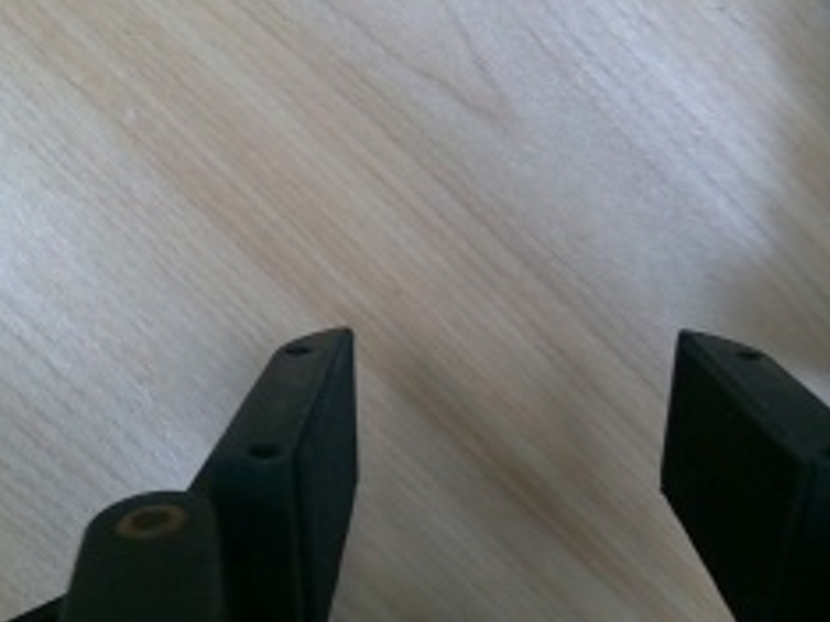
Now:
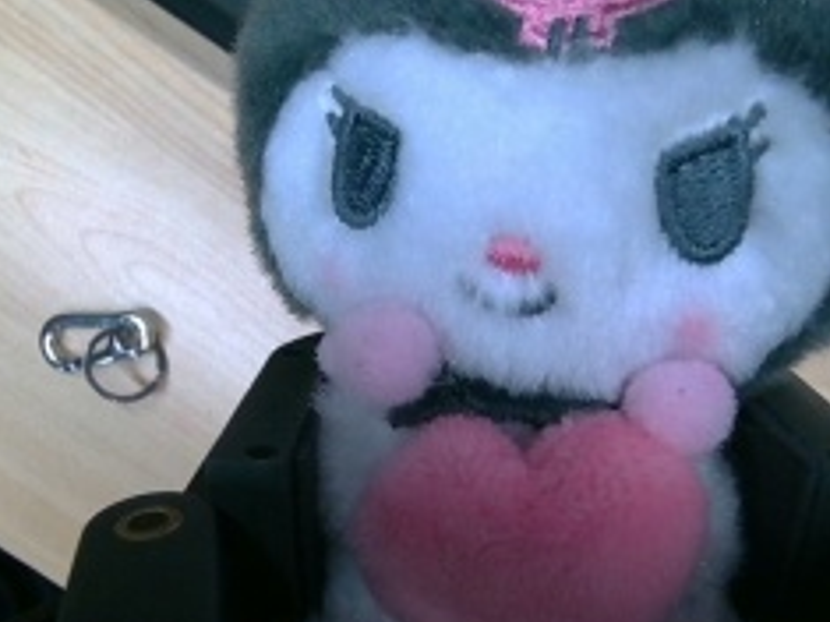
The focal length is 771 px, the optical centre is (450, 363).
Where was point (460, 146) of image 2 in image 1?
out of view
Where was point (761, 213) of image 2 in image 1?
out of view
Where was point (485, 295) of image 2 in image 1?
out of view
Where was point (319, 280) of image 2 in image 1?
moved
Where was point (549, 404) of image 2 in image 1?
out of view
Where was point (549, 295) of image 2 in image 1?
out of view
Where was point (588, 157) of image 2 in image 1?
out of view
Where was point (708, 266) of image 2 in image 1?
out of view
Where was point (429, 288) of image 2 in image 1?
out of view
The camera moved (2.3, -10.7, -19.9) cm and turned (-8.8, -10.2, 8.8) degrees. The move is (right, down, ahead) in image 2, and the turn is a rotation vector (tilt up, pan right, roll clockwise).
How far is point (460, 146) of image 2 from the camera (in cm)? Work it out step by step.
Same point in image 1: out of view, so can't triangulate
Estimated depth ≈ 6.8 cm
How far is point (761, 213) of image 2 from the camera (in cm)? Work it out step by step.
Same point in image 1: out of view, so can't triangulate
Estimated depth ≈ 7.0 cm
